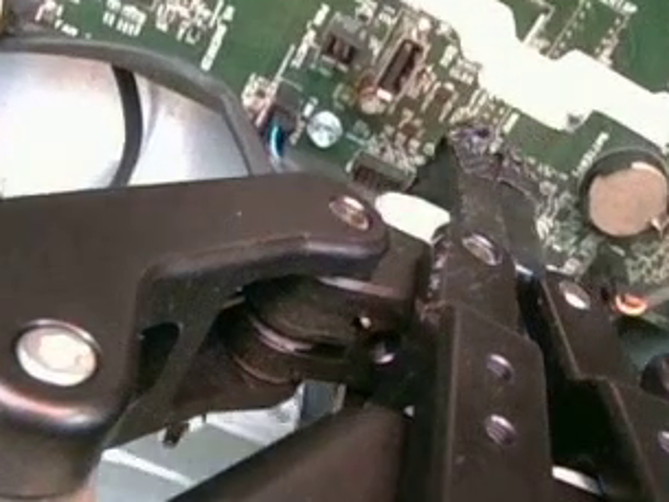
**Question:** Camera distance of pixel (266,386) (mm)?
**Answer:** roughly 111 mm

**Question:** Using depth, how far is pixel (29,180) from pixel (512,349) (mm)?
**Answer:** roughly 177 mm

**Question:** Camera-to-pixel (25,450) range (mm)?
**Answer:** roughly 67 mm

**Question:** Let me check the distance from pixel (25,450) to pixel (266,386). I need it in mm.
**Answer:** roughly 46 mm

